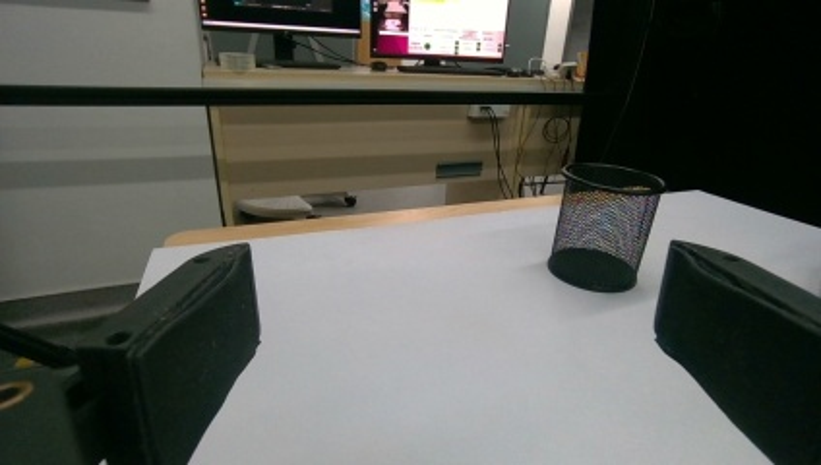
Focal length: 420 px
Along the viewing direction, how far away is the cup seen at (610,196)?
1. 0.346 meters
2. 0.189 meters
1. 0.346 meters
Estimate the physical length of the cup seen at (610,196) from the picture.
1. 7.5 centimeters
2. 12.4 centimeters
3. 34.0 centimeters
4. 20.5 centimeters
2. 12.4 centimeters
